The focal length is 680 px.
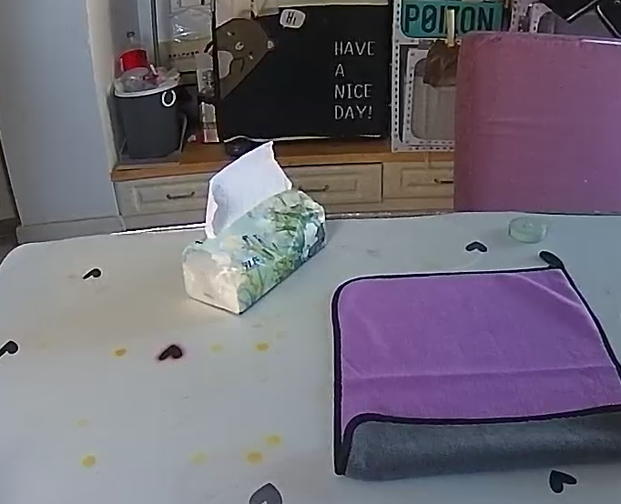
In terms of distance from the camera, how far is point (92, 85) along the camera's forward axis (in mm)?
2249

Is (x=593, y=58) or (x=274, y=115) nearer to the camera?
(x=593, y=58)

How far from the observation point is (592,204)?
83.18 inches

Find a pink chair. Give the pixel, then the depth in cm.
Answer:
(568,121), 199.5 cm

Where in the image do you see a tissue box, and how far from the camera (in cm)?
(253, 253), 76.1 cm

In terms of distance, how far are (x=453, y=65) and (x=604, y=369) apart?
5.594ft

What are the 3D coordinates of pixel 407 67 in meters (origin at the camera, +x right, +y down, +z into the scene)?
(0.296, -0.617, 2.190)

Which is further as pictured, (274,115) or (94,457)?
(274,115)

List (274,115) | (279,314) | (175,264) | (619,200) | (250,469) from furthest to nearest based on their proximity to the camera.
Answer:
(274,115) → (619,200) → (175,264) → (279,314) → (250,469)

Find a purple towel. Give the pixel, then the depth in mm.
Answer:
(477,344), 687 mm

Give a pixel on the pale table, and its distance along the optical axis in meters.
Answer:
[107, 408], 0.652 meters

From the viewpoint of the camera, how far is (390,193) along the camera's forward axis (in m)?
2.421

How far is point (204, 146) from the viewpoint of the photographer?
249.9 cm

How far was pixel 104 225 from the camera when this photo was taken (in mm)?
2519

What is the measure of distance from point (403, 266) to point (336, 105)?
1.612 meters

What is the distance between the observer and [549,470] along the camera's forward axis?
1.764 feet

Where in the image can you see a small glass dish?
(527,228)

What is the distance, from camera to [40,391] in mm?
685

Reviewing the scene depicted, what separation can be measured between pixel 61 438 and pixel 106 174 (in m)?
1.919

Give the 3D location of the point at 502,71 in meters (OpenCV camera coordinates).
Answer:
(0.546, -0.557, 1.940)

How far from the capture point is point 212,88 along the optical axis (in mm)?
2409

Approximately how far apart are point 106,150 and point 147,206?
0.264 meters
